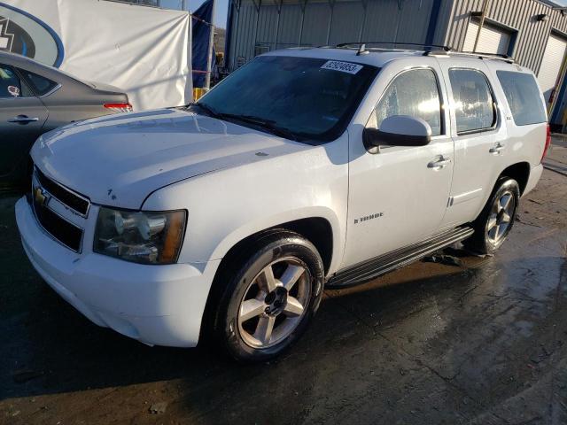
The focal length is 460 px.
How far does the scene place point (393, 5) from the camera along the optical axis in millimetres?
13367

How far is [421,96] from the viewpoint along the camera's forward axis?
11.2 ft

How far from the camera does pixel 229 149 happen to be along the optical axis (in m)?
2.61

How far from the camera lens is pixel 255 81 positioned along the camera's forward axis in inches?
143

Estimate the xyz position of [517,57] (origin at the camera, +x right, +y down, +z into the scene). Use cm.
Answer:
(798, -527, 1580)

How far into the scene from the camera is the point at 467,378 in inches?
113

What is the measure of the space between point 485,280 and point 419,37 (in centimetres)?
1037

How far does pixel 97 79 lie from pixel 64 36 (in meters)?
0.83

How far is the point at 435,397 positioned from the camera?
8.73ft

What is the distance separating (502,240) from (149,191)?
4166 mm

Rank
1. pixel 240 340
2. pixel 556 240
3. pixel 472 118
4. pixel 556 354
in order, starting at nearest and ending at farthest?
1. pixel 240 340
2. pixel 556 354
3. pixel 472 118
4. pixel 556 240

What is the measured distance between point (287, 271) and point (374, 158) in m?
0.91

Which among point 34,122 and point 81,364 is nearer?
point 81,364

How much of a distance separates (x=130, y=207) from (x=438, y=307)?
2.63 metres

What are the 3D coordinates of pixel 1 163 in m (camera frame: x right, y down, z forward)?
(-2.73, -0.48, 4.50)

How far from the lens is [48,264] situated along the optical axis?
7.76ft

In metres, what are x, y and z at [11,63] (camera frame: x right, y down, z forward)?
(-2.75, -1.50, 4.68)

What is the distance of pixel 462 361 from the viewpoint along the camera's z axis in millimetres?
3029

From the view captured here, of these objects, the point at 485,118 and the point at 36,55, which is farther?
the point at 36,55

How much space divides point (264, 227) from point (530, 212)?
5.83m

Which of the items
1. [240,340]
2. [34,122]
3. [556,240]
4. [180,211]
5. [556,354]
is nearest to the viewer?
[180,211]

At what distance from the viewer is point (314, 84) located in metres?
3.28

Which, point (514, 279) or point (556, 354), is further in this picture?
point (514, 279)
